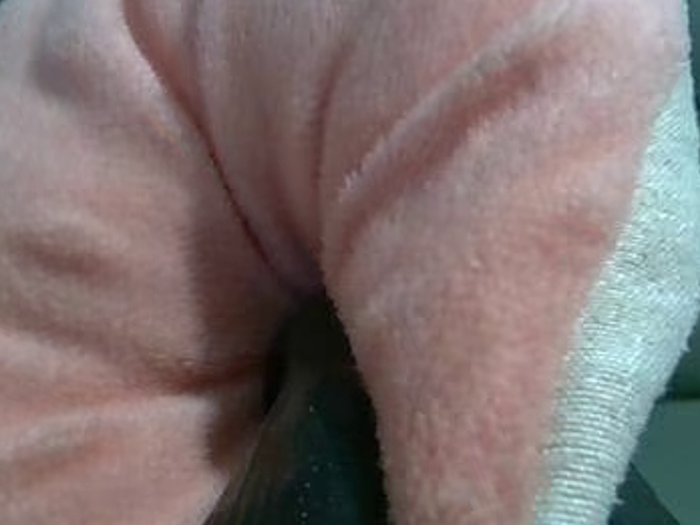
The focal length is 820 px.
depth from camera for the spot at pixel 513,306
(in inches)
2.4 inches.

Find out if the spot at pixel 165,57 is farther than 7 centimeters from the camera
Yes.

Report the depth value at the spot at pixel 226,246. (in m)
0.102 meters.

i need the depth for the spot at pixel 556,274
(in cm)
6.2 centimeters.

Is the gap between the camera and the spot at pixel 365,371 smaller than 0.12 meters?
Yes.

